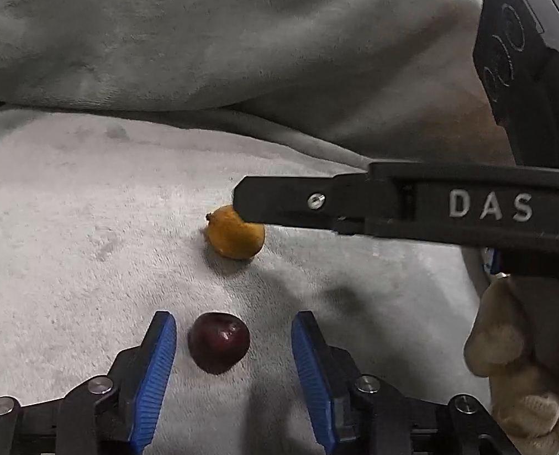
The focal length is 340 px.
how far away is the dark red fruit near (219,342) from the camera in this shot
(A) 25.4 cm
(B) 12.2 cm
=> B
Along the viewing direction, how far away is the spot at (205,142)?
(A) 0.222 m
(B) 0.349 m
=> A
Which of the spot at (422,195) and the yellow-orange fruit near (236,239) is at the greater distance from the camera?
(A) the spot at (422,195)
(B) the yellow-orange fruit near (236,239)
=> B
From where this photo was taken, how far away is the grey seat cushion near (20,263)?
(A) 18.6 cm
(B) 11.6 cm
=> B
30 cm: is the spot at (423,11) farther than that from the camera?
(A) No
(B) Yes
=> A
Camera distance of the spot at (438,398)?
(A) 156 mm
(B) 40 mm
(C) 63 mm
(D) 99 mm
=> A
